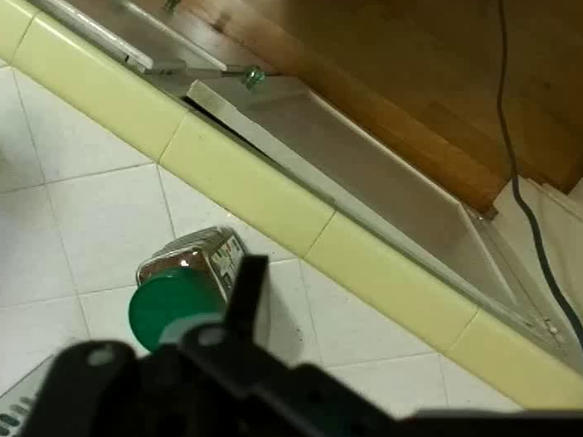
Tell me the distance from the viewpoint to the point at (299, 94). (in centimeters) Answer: 109.3 centimeters
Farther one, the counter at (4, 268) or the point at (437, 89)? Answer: The point at (437, 89)
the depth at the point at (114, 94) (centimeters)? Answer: 53.0 centimeters
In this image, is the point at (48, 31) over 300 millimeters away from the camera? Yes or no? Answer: Yes
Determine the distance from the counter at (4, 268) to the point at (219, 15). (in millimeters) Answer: 913 millimeters
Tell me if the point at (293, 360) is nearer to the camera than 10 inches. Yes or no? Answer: No
